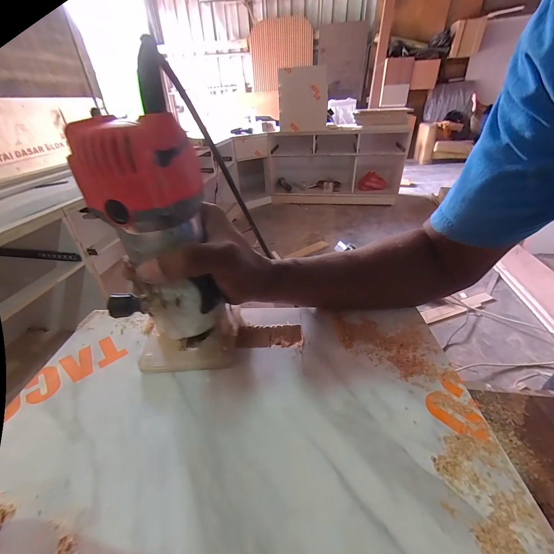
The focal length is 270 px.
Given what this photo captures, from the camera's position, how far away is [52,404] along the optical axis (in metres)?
0.230

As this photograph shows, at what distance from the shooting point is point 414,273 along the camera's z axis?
298 millimetres

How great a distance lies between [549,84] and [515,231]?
118 millimetres

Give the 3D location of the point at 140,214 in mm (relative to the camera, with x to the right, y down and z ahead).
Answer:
(-88, -40, 171)

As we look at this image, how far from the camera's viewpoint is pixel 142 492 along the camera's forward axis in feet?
0.572

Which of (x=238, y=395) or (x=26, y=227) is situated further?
(x=26, y=227)

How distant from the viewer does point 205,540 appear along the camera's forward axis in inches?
6.03

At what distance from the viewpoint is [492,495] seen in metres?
0.166

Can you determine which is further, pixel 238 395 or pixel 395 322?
pixel 395 322

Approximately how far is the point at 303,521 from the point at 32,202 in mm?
1578

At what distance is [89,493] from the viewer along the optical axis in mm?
175

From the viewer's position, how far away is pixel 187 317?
230 millimetres

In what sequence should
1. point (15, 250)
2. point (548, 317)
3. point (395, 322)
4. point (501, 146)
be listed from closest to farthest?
point (501, 146)
point (395, 322)
point (15, 250)
point (548, 317)

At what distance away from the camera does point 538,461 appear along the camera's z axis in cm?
19.9

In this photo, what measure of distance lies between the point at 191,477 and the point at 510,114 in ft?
1.203

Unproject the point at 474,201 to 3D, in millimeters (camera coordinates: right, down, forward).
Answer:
(185, -70, 250)

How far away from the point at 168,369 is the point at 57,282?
107.0cm

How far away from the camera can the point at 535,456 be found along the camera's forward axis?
0.661 ft

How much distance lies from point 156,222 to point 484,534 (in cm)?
27.1

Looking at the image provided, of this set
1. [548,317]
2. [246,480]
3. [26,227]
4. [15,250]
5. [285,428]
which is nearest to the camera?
[246,480]

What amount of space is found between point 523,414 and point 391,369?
4.47 inches

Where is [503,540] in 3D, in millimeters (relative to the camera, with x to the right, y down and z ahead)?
(127, 147, 149)

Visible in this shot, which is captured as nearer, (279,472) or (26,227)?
(279,472)
